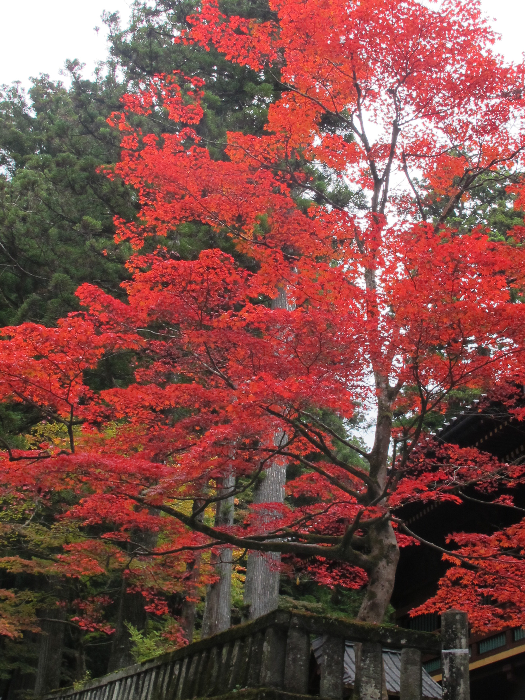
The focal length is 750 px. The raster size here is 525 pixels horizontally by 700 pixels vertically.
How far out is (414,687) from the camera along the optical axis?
567 centimetres

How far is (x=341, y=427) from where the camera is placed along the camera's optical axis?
20.4m

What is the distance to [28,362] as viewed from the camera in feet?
28.6

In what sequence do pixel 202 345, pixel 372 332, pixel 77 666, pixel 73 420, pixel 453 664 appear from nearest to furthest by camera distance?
pixel 453 664, pixel 372 332, pixel 202 345, pixel 73 420, pixel 77 666

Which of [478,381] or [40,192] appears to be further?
[40,192]

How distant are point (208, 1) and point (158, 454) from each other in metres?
8.21

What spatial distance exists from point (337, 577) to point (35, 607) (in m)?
8.23

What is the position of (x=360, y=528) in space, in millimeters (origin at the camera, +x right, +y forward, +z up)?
(1004, 7817, -1818)

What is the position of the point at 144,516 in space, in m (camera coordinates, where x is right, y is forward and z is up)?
(-1.38, 8.95, -1.93)

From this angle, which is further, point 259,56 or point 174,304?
point 259,56

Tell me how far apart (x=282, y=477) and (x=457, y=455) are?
4.77 metres

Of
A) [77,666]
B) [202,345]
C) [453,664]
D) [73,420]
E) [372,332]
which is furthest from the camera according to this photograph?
[77,666]

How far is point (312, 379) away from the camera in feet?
24.7

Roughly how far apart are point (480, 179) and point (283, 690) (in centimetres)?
857

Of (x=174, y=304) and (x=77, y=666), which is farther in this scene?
(x=77, y=666)

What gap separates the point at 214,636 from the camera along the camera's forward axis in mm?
6324

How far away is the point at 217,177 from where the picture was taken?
31.7 ft

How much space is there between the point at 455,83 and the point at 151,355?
5.91m

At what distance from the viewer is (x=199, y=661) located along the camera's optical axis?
6456 mm

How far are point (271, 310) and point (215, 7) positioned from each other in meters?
6.56

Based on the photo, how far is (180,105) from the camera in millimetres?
13647

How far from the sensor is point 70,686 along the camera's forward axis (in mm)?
11583

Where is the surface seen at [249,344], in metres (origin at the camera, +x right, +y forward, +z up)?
(-0.15, 8.34, 0.06)
